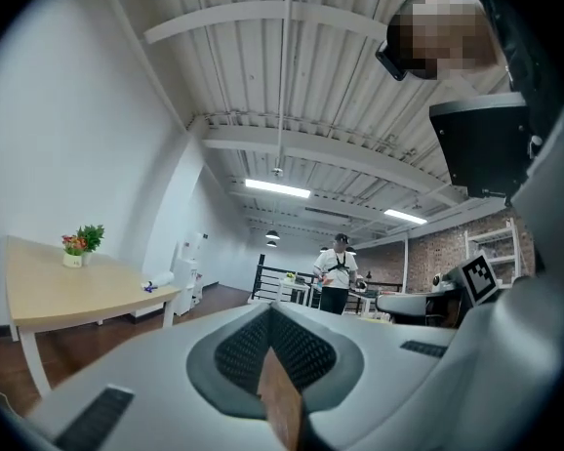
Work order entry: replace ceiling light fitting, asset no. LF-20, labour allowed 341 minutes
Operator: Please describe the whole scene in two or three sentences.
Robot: This is a wide-angle view of a large, bright indoor room with white walls and a high ceiling, seen past a pale gripper in the foreground. A light wooden table stands on the left, and a person in a white top and dark cap is standing farther back. There are more tables and some white shelving in the background.
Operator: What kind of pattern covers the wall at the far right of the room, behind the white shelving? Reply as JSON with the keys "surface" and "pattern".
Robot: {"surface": "far right wall", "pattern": "brick"}
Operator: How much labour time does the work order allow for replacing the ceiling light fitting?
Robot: 341 minutes
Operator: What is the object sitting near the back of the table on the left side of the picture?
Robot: It is a small potted plant with green leaves and reddish-orange flowers.
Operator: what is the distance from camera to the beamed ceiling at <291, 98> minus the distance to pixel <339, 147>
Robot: -0.56 m
